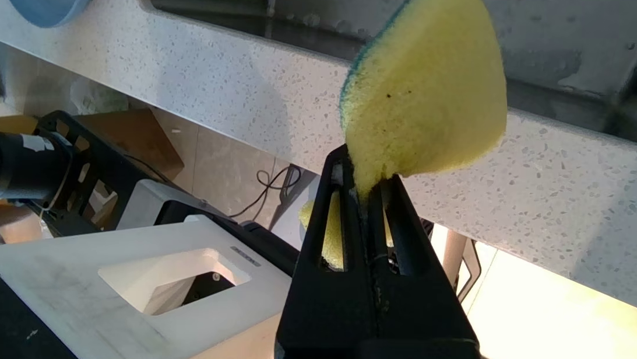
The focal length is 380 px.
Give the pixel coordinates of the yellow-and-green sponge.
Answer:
[425,81]

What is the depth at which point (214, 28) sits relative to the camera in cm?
36.6

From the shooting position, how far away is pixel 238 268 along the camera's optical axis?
0.389m

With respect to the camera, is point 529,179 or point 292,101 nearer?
point 529,179

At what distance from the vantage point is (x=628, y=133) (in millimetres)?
271

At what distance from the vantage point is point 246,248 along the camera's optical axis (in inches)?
17.23

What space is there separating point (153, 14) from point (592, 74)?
0.476 metres

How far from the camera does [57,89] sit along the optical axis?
1985mm

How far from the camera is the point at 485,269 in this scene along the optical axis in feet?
3.758

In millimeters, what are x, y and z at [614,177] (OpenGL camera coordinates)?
(193, 2, -241)

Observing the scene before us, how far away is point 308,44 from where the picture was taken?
0.404 metres

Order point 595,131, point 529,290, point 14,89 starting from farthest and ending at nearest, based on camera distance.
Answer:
point 14,89
point 529,290
point 595,131

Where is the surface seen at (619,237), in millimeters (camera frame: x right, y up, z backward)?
(200, -38, -247)

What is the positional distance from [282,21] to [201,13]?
0.153 m

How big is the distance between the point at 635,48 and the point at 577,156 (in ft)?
0.766

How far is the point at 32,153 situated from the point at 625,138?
619 mm

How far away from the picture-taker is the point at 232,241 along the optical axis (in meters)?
0.440

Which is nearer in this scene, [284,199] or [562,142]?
[562,142]
